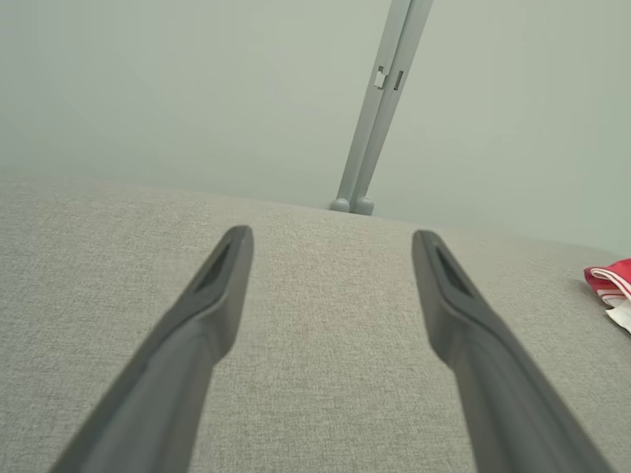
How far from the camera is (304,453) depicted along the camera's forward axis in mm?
214

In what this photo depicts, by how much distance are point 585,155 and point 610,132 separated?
0.064 m

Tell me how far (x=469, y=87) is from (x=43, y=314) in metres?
0.732

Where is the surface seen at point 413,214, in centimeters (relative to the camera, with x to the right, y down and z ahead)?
(21.1, -4.8, 85.2)

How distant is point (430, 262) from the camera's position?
9.1 centimetres

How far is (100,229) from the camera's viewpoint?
0.329 m

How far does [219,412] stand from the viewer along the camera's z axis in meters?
0.222

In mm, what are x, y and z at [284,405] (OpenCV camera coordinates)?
(-18, 98, 234)

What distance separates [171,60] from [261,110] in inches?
6.35

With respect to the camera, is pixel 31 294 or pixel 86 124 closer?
pixel 31 294

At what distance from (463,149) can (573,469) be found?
80.4 centimetres

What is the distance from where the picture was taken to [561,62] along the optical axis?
0.719m

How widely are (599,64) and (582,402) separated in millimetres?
723

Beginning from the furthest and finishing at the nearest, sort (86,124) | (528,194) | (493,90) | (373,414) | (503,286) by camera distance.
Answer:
(528,194)
(493,90)
(86,124)
(503,286)
(373,414)

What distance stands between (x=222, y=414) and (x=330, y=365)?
0.250ft

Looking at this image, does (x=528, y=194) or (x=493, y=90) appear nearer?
(x=493, y=90)

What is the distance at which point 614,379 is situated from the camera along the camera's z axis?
32.0cm

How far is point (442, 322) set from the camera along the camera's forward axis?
0.081 m

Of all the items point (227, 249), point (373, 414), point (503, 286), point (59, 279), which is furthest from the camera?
point (503, 286)

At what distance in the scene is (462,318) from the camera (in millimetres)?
76

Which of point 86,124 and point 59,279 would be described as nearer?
point 59,279

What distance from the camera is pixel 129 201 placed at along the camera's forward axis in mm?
383

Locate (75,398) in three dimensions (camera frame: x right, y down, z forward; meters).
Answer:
(-0.127, 0.086, 0.209)
